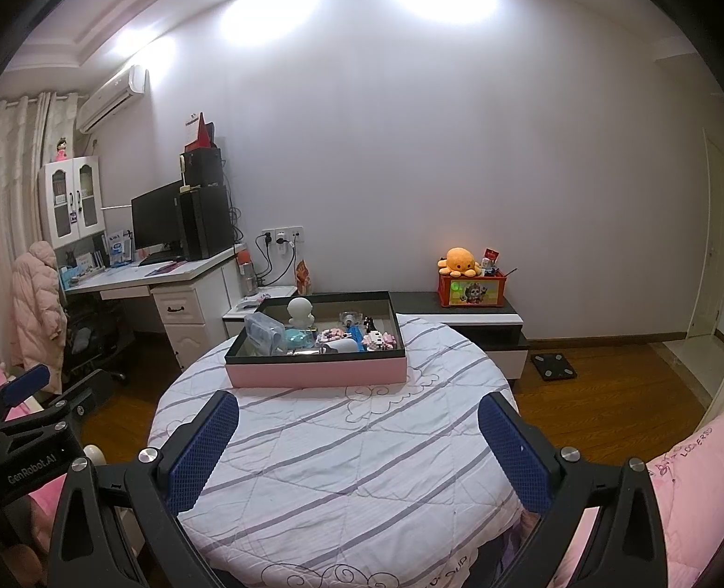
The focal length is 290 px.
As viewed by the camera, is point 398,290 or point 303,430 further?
point 398,290

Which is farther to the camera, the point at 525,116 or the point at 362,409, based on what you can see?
the point at 525,116

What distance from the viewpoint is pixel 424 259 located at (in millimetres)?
1519

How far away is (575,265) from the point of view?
1.403 m

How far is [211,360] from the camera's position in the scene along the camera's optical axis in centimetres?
48.8

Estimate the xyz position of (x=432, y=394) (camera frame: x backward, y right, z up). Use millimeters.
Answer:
(-385, 101, -142)

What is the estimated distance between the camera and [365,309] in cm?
61.5

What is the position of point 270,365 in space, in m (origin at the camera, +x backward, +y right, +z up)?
(-0.401, -0.136, -0.105)

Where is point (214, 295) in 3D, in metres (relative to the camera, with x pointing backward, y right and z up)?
(-1.285, -0.726, 0.003)

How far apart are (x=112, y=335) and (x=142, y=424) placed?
0.712 m

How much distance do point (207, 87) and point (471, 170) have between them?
1.648 m

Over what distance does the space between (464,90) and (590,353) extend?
5.975 ft

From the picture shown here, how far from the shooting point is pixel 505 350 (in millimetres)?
1219

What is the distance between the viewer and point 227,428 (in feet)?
0.305

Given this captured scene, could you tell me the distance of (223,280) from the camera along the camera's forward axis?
136.8 cm

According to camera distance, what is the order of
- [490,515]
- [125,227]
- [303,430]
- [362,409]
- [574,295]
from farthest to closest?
[125,227] > [574,295] > [362,409] > [303,430] > [490,515]

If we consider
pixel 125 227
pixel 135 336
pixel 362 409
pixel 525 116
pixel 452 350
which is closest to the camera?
pixel 362 409

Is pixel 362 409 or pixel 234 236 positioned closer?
pixel 362 409

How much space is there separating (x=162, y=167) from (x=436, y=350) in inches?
79.25

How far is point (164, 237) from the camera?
143.9cm

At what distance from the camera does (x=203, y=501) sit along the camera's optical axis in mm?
218

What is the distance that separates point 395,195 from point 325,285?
63.7 cm

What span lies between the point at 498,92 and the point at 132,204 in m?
2.311
